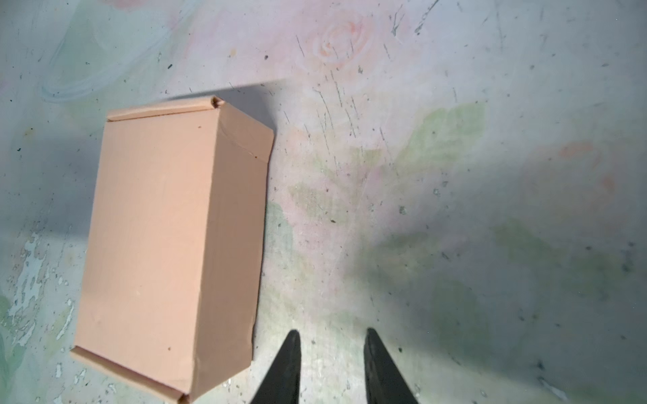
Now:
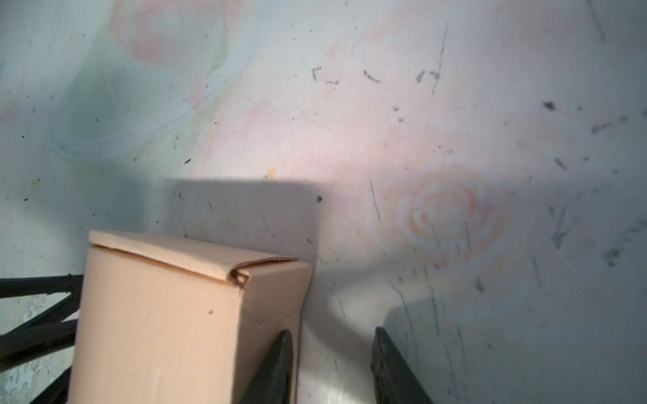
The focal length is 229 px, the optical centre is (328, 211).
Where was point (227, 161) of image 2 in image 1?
[200, 56]
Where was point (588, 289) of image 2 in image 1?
[411, 50]
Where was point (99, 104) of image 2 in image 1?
[88, 50]
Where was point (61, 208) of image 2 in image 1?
[58, 142]
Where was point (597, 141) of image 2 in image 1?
out of view
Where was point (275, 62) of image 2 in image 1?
out of view
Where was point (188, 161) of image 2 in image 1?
[170, 66]
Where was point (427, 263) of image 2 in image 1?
[332, 69]
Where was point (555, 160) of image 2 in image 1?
out of view
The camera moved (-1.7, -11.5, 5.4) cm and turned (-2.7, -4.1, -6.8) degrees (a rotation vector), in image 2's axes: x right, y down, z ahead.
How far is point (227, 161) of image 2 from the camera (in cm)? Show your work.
Same point in image 1: (200, 56)
Lens distortion: small, but non-square pixels can throw off triangulation
Depth by eye ~ 14.1 cm
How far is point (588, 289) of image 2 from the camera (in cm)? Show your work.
Same point in image 1: (411, 50)
Lens distortion: small, but non-square pixels can throw off triangulation
Depth by eye ~ 7.6 cm
